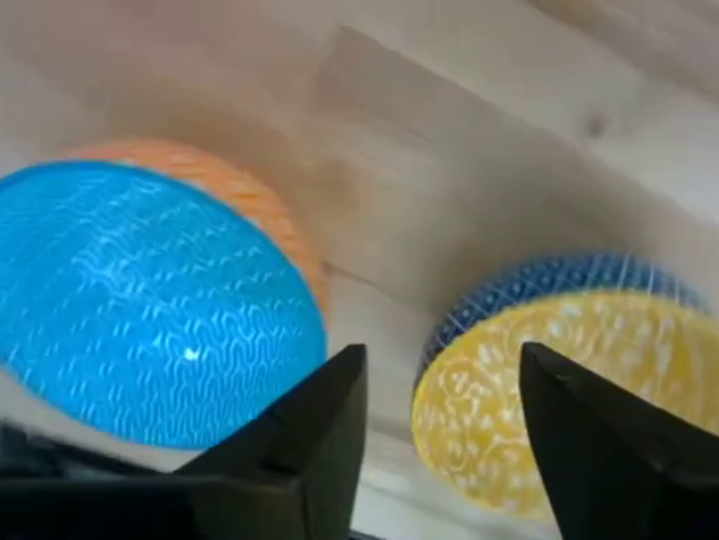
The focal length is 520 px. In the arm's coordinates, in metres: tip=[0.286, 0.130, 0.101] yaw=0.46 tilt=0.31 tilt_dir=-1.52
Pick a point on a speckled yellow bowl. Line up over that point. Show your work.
Speckled yellow bowl: at (640, 339)
Spot straight below the gripper: (469, 171)
Offset right in the image ≈ 0.056 m
Offset up in the image ≈ -0.025 m
Image right, in the arm's axes = (cos(yaw), sin(yaw)) = (cos(0.46), sin(0.46)) = (0.896, 0.444)
Image up, in the arm's axes = (-sin(yaw), cos(yaw)) = (-0.444, 0.896)
Move = offset right × image right + offset up × image up = 0.056 × (0.896, 0.444) + (-0.025) × (-0.444, 0.896) = (0.061, 0.002) m
Target = tip + move = (0.286, 0.130) + (0.061, 0.002) = (0.347, 0.132) m
Distance to move = √(0.061² + 0.002²) = 0.061 m
Lined up before moving (within 0.02 m)? 0.061 ≥ 0.02, so no
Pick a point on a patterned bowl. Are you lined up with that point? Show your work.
Patterned bowl: at (167, 158)
Spot straight below the gripper: (469, 171)
Offset right in the image ≈ -0.085 m
Offset up in the image ≈ 0.021 m
Image right, in the arm's axes = (cos(yaw), sin(yaw)) = (cos(0.46), sin(0.46)) = (0.896, 0.444)
Image up, in the arm's axes = (-sin(yaw), cos(yaw)) = (-0.444, 0.896)
Move = offset right × image right + offset up × image up = -0.085 × (0.896, 0.444) + 0.021 × (-0.444, 0.896) = (-0.085, -0.019) m
Target = tip + move = (0.286, 0.130) + (-0.085, -0.019) = (0.201, 0.111) m
Distance to move = √((-0.085)² + (-0.019)²) = 0.087 m
Lined up (within 0.02 m)? 0.087 ≥ 0.02, so no
